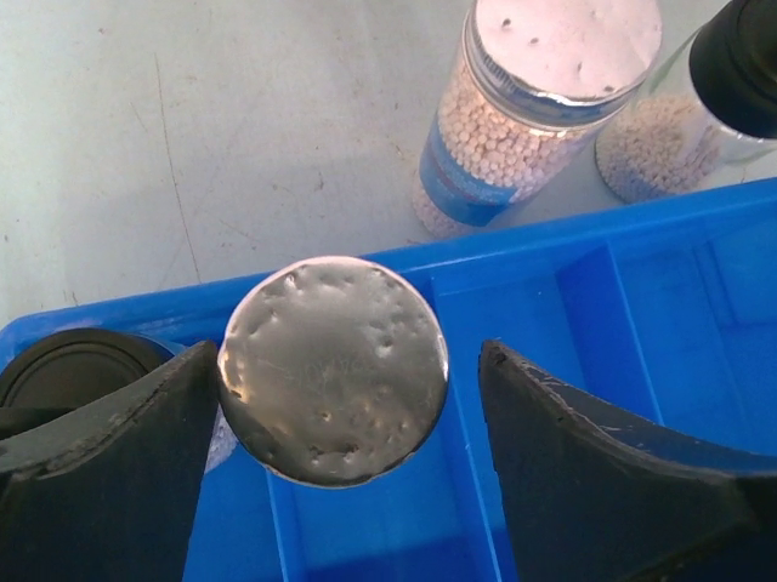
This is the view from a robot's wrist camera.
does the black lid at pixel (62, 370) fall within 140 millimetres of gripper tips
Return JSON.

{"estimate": true}

